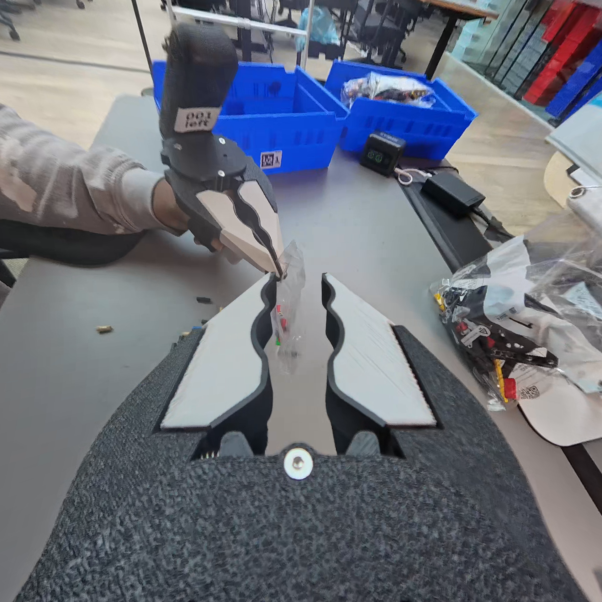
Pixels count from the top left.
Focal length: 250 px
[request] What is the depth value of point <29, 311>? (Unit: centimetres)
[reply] 26.9
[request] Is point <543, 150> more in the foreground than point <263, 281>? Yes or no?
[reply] no
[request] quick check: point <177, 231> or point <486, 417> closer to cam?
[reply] point <486, 417>
